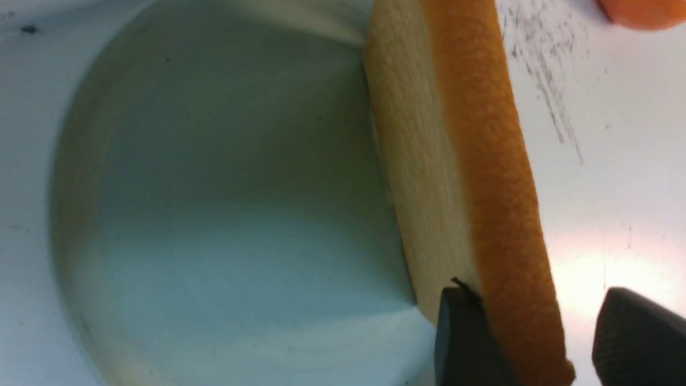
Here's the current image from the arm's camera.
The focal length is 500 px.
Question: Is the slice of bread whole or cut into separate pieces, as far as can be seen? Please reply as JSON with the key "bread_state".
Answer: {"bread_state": "whole"}

Question: Tell me the distance from the viewpoint to the toast located at column 457, row 158.
Answer: Roughly 10.6 cm

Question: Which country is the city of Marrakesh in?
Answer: Marrakesh is in Morocco.

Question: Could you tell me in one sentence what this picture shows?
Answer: A dark two-fingered gripper is at a slice of bread with a brown crust, over a pale round plate on a white surface.

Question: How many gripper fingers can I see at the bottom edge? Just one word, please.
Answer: Two

